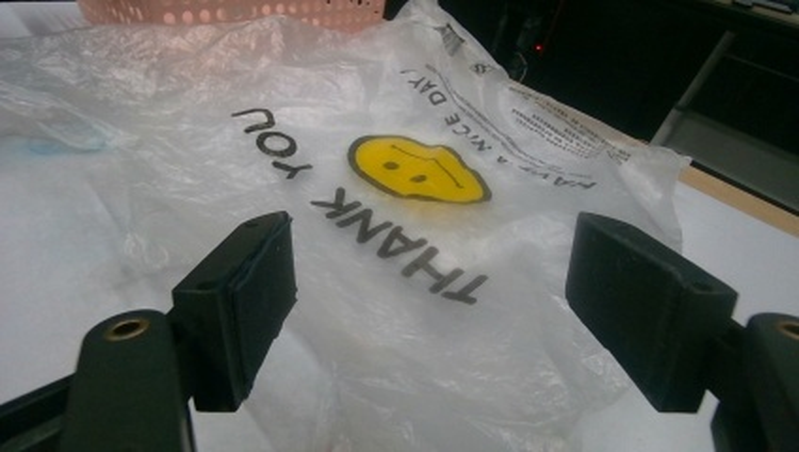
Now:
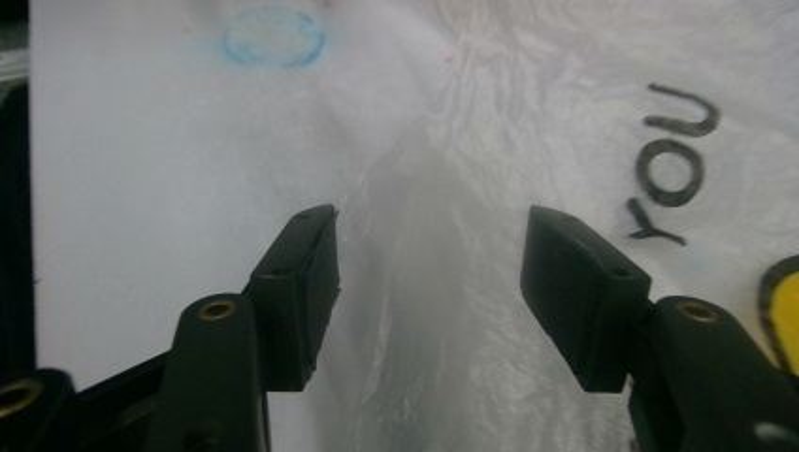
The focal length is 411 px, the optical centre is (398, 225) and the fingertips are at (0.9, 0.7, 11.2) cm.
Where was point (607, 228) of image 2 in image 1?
[276, 180]
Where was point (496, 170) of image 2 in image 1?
[199, 189]
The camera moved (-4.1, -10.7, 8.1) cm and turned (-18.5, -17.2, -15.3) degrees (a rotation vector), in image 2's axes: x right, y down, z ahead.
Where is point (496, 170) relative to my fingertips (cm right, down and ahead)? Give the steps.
Match in image 1: (199, 189)
Lens distortion: small
Without the rotation = (199, 189) rotated by (18.5, 17.2, 15.3) degrees = (357, 20)
Disparity in y = 20 − 170 = -150 px
Pixels from centre = 20 − 225 = -205 px
Depth = (focal length × move down − pixels from centre × move ahead) / disparity = (411 × (-10.7) − (-205) × 8.1) / (-150) = (-4397.7 − (-1660.5)) / (-150) = -2737.2 / (-150) = 18.2 cm
Right of the camera = (x − centre x) × depth / focal length = (496 − 398) × 18.2 / 411 = 4.3 cm
Down from the camera = (y − centre y) × depth / focal length = (170 − 225) × 18.2 / 411 = -2.4 cm
Offset = (right, down, depth) − fingertips = (4.3, -2.4, 18.2) − (0.9, 0.7, 11.2) = (3.4, -3.1, 7.0) cm
Is that point where the fingertips would close? no
